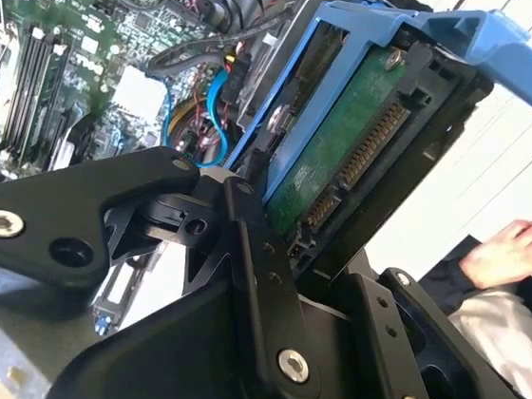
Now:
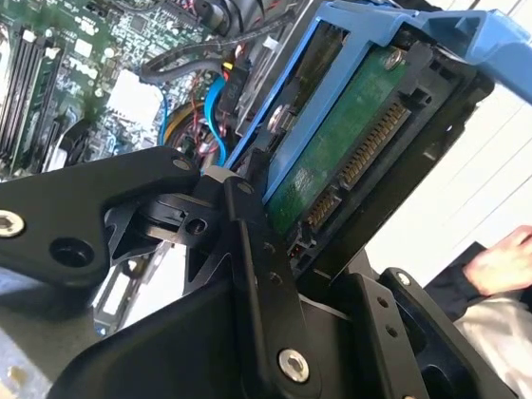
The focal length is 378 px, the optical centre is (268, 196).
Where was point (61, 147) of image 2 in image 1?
[68, 140]
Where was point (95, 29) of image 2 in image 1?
[101, 27]
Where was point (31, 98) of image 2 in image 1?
[40, 93]
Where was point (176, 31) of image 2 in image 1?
[179, 29]
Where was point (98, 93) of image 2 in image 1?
[103, 89]
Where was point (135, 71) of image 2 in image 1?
[139, 67]
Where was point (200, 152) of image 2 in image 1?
[203, 145]
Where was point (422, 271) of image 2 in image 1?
[418, 263]
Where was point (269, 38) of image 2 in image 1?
[268, 34]
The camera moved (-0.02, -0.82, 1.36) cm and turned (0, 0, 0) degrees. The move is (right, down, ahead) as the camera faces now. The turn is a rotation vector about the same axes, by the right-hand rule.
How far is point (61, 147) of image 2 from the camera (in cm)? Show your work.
Same point in image 1: (68, 140)
Lens distortion: small
Corrected for the turn = (68, 140) rotated by (0, 0, 0) degrees = (68, 140)
Disparity in x = 68 − 61 = 7 px, too small to triangulate
Depth ≈ 32.5 cm
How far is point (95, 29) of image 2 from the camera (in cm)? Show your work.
Same point in image 1: (101, 27)
Lens distortion: small
Corrected for the turn = (101, 27) rotated by (0, 0, 0) degrees = (101, 27)
Disparity in x = 101 − 95 = 6 px, too small to triangulate
Depth ≈ 33.7 cm
